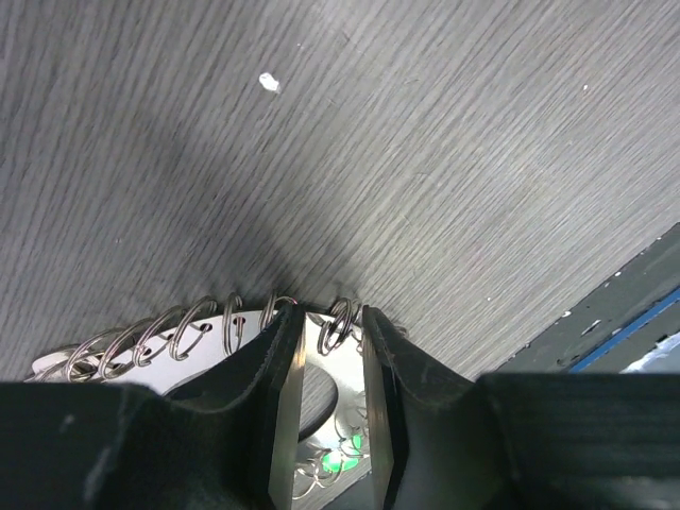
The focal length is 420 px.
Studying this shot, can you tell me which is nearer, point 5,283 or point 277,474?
point 277,474

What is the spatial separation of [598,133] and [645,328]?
6.56 inches

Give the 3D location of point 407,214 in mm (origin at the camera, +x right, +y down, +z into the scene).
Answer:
(22, -15, 140)

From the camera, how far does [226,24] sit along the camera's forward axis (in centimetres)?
9.0

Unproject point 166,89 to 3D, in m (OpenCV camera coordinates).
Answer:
(-0.040, -0.039, 0.095)

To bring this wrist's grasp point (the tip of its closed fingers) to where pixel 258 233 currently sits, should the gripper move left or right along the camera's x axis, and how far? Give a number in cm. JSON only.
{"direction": "left", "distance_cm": 2.2}

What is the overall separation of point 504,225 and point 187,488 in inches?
5.60

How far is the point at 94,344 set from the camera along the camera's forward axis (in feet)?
0.47

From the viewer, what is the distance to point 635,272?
0.21 metres

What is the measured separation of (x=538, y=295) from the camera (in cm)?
19.8

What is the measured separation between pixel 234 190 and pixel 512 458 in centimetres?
10.2

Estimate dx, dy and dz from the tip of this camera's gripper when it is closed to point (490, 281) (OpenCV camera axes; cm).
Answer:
(6.8, -0.8, 3.0)

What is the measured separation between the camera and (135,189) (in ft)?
0.36

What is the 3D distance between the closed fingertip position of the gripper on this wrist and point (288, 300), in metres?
0.02

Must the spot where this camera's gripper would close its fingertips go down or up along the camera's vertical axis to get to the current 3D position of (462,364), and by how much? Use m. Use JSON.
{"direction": "down", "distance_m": 0.039}

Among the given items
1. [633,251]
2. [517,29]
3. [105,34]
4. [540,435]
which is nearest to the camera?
[540,435]

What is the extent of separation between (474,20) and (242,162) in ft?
0.23

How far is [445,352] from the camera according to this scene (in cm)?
20.9

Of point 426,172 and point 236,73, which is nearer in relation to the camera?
point 236,73

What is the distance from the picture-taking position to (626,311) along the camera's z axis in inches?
9.22

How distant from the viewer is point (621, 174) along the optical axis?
6.17 inches

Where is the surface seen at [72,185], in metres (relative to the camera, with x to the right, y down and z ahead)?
(-0.067, -0.018, 0.104)

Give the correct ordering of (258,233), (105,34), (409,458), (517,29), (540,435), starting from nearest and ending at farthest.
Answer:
(540,435), (409,458), (105,34), (517,29), (258,233)

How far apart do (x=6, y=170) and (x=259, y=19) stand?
0.07 metres

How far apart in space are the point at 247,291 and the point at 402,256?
0.187ft

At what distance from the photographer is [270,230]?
130 mm
